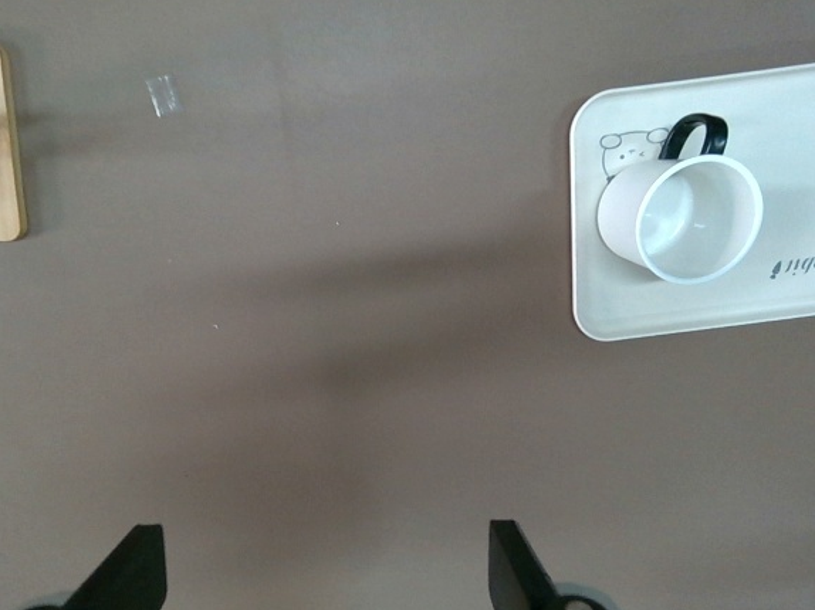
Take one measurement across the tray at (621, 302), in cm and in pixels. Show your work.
Actual span ≈ 22.2 cm
Edges: (691, 79), (696, 329)
Span in pixels = √((696 - 691)² + (329 - 79)²) = 250 px
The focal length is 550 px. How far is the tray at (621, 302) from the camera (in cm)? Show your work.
Distance = focal length × actual span / span in pixels = 550 × 22.2 / 250 = 48.8 cm
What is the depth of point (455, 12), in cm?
43.7
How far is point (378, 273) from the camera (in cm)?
49.8
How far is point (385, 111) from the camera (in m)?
0.458
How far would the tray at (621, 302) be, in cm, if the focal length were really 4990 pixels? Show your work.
Distance = focal length × actual span / span in pixels = 4990 × 22.2 / 250 = 443.1 cm
